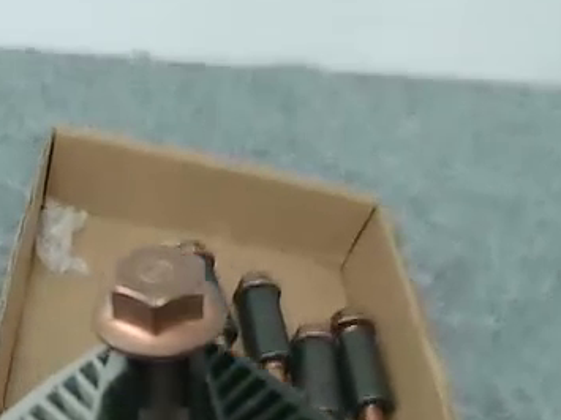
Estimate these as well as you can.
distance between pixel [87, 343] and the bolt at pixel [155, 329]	6.8 inches
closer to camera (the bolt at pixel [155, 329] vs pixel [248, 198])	the bolt at pixel [155, 329]
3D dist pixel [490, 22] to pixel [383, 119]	5.6 inches
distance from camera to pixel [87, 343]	10.5 inches
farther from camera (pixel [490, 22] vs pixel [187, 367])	pixel [490, 22]
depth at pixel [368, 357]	11.4 inches
